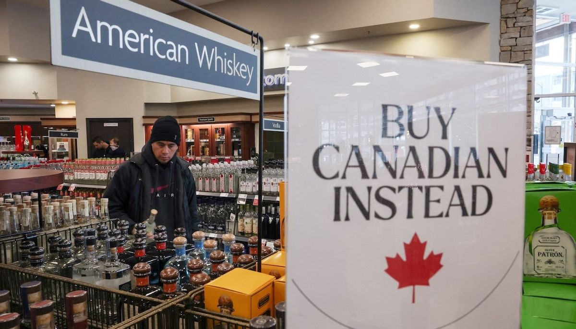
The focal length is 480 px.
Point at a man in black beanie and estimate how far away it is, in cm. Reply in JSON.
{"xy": [156, 184], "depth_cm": 293.5}
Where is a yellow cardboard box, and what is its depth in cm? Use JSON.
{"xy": [241, 294], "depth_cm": 110.3}
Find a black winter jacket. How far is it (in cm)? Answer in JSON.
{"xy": [140, 188], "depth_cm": 288.3}
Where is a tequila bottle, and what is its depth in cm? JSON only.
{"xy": [113, 270], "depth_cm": 154.0}
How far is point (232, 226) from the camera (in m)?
4.138
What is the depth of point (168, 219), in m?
2.980
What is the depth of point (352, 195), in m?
0.922
